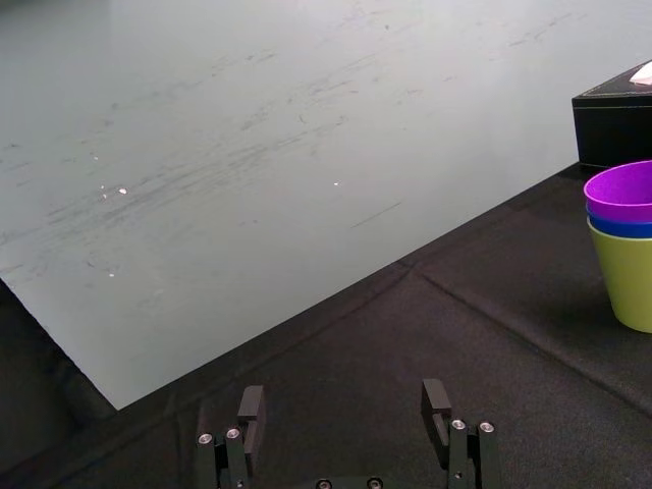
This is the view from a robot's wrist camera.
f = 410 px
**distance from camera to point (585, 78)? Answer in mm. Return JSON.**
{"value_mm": 808}

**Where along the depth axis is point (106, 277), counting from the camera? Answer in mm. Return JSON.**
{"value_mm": 624}

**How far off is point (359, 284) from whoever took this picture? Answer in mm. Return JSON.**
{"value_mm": 563}

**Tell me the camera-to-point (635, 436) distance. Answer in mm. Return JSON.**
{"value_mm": 223}

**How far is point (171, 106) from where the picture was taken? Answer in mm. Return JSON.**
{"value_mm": 588}

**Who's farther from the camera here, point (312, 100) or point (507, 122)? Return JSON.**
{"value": "point (507, 122)"}

